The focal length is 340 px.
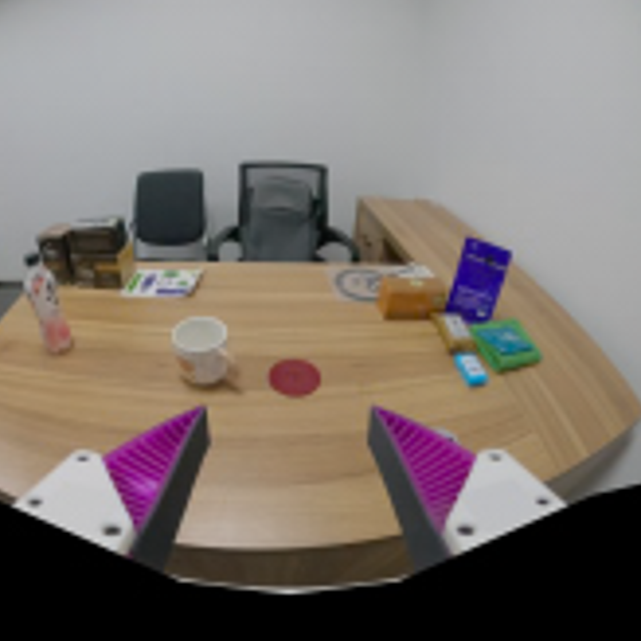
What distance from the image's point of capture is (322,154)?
1.786m

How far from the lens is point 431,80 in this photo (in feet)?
4.944

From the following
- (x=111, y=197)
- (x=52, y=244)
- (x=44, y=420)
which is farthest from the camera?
(x=111, y=197)

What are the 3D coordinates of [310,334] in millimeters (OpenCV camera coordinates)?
(-19, 28, 695)

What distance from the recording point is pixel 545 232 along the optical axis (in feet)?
3.236

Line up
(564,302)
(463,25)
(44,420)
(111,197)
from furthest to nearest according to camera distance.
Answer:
(111,197), (463,25), (564,302), (44,420)

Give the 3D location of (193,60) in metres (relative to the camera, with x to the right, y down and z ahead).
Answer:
(-0.658, -1.383, 1.342)

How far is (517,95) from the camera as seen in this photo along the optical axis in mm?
934

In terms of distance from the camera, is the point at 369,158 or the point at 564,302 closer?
the point at 564,302

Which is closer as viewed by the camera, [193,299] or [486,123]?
[193,299]

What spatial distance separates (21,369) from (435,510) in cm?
72.7

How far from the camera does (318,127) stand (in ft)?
5.544

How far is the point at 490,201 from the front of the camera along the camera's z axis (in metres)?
1.279

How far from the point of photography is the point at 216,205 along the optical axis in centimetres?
185.0

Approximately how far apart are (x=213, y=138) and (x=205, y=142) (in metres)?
0.050

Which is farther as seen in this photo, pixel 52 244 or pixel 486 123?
pixel 486 123

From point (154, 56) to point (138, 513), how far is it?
207.6 cm

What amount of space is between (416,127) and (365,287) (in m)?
1.456

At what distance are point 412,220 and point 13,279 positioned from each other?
109.44 inches

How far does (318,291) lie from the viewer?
0.839 metres

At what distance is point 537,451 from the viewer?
463 millimetres

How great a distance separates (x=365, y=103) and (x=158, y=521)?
6.697ft

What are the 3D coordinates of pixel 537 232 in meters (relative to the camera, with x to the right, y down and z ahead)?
(0.800, -0.291, 1.029)
